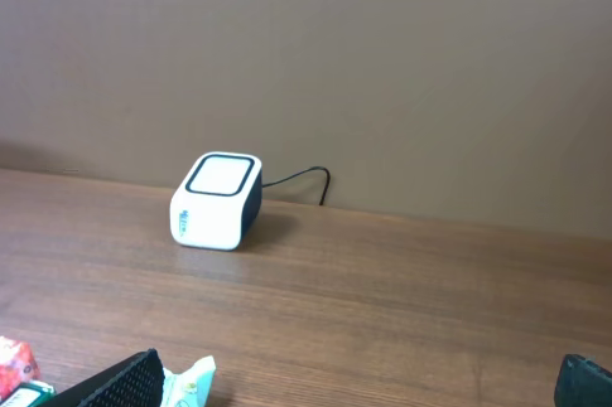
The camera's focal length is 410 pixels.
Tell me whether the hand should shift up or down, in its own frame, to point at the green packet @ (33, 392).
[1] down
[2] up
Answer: 1
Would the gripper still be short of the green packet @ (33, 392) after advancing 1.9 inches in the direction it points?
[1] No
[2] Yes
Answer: 2
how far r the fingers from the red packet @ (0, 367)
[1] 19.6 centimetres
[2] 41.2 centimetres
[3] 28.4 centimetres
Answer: 3
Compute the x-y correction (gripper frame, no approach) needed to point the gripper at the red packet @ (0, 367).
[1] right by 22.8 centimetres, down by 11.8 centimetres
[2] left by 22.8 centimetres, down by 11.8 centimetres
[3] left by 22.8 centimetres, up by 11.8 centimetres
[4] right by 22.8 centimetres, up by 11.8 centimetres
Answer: 2
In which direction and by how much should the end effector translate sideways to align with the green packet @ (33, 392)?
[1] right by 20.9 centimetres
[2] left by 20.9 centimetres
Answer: 2
